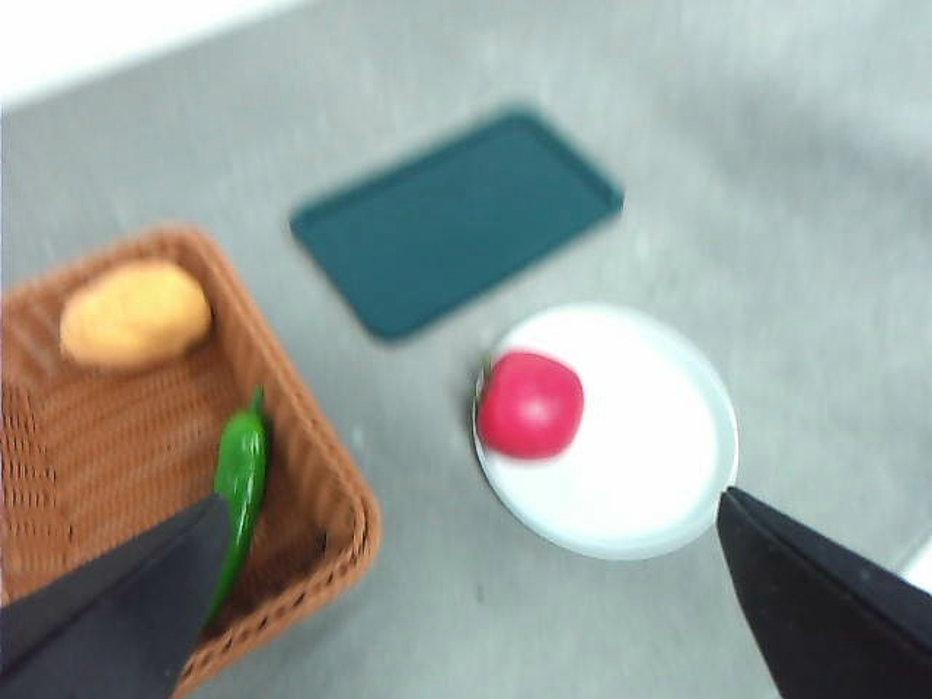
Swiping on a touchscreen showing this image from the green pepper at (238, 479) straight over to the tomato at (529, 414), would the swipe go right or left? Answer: right
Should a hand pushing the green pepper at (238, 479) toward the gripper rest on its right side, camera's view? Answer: no
